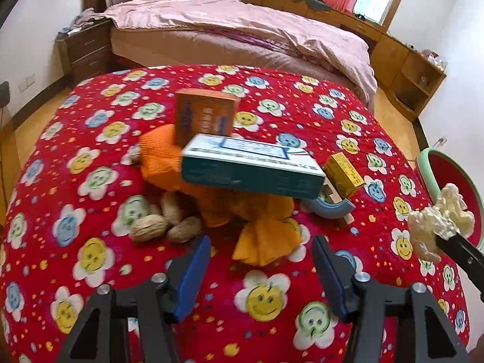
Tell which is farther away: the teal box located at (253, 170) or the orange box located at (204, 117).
the orange box
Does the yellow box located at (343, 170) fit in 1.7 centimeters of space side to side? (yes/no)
no
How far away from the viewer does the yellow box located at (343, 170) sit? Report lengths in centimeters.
18.2 centimeters
